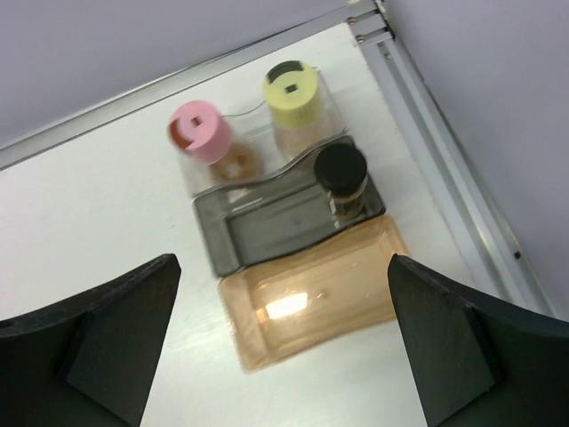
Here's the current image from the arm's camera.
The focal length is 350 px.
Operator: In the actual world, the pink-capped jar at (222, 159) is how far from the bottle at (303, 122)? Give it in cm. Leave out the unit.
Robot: 8.3
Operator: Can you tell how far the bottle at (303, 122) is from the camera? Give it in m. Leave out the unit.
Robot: 0.300
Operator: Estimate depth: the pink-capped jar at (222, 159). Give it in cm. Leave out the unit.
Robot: 32.6
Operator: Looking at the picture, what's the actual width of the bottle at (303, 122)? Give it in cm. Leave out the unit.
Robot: 4.6
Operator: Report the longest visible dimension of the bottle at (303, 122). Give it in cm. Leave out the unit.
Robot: 7.4
